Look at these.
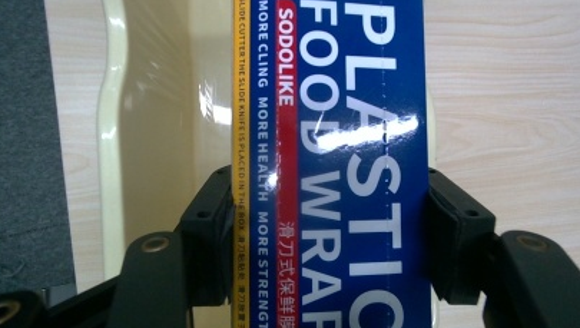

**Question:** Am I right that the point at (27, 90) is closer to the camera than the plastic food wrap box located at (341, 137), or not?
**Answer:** no

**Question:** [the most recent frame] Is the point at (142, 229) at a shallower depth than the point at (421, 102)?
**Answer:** no

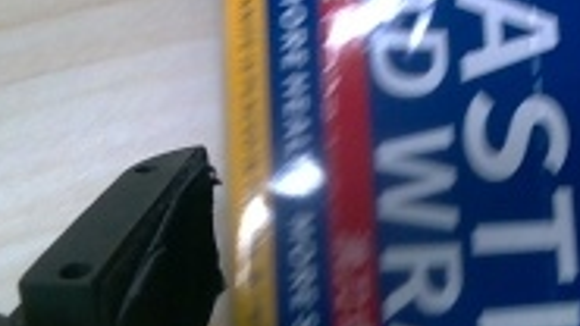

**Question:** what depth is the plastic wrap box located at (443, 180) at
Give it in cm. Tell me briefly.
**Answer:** Approximately 11.1 cm.

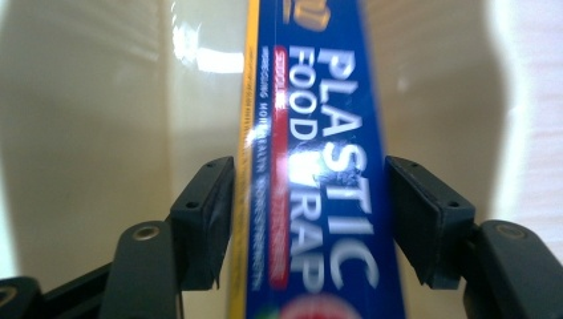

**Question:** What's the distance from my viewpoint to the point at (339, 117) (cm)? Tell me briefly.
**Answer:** Depth: 10.0 cm.

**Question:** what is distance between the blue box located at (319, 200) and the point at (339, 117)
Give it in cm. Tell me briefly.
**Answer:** Looks like 3.0 cm.

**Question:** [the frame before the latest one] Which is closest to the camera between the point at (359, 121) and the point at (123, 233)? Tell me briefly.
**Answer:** Looks like the point at (123, 233).

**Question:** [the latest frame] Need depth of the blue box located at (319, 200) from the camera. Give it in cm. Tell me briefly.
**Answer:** The blue box located at (319, 200) sits about 8.9 cm away.

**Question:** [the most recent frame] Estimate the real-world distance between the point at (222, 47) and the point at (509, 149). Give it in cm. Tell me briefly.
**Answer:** Looks like 28.0 cm.

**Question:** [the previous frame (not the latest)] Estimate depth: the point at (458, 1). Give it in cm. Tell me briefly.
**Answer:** Maybe 11.6 cm.

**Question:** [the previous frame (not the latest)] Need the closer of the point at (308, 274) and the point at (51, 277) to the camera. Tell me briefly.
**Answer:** Going with the point at (51, 277).

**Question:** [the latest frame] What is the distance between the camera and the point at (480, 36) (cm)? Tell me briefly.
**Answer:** It's 24.6 cm away.

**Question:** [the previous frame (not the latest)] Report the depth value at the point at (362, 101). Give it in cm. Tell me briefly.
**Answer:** Depth: 11.2 cm.

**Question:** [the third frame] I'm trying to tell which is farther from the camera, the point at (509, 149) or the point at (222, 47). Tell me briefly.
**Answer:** Looks like the point at (509, 149).

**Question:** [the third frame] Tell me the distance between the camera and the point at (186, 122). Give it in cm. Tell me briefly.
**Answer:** Its depth is about 22.5 cm.

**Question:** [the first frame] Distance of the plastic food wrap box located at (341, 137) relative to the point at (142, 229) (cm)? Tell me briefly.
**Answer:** roughly 13.3 cm

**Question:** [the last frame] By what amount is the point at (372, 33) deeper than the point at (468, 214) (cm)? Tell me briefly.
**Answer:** The point at (372, 33) is 16.1 cm farther back.

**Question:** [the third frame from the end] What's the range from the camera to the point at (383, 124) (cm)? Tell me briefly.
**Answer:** Estimated at 8.7 cm.

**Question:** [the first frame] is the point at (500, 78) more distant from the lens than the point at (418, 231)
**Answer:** yes

